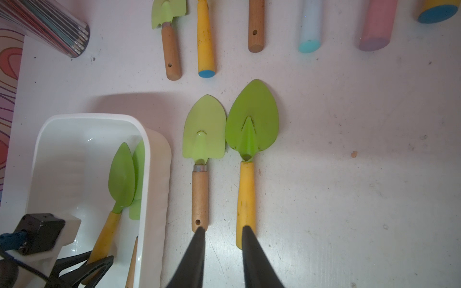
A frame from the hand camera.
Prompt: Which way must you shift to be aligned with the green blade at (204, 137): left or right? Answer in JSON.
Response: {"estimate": "left"}

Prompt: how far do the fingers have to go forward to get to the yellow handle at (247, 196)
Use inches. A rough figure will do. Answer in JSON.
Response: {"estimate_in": 3}

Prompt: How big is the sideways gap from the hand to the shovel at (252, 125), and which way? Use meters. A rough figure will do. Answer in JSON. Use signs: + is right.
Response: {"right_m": 0.04}

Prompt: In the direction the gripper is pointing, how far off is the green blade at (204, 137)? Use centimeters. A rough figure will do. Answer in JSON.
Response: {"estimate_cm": 15}

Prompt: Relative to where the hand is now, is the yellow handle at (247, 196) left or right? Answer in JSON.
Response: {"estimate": "right"}

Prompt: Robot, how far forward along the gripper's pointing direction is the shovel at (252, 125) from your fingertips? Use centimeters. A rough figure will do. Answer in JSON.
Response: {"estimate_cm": 13}

